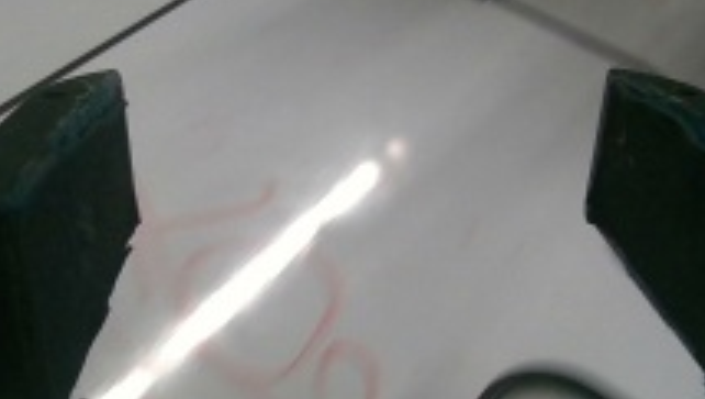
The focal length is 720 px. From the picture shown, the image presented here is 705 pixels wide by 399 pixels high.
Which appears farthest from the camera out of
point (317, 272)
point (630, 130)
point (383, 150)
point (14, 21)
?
point (14, 21)

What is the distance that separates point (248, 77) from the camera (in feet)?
0.74

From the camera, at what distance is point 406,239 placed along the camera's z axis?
0.19 metres

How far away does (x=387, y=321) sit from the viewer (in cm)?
17.7

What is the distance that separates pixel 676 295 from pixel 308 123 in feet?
0.45

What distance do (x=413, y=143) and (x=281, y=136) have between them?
4.0 cm

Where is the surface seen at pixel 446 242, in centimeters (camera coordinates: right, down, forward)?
(2.5, 1.1, 19.5)

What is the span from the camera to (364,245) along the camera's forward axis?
0.19 m

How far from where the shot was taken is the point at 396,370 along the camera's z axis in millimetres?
170

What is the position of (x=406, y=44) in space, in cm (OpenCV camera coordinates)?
(1.9, -5.4, 24.5)

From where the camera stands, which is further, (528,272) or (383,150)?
(383,150)

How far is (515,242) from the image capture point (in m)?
0.20

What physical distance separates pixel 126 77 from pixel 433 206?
0.340 feet

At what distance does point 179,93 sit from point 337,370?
0.10m

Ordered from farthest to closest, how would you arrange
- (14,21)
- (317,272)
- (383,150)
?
(14,21) > (383,150) > (317,272)

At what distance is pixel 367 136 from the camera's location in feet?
0.71

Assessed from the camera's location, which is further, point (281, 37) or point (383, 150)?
point (281, 37)

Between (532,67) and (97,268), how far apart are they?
0.19 metres

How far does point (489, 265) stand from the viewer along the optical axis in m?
0.19

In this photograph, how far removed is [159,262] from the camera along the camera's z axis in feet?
0.59

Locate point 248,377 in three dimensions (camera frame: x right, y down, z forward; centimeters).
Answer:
(-2.4, 4.0, 16.5)

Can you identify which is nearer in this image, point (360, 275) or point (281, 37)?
point (360, 275)

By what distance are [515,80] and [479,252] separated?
7.3 cm
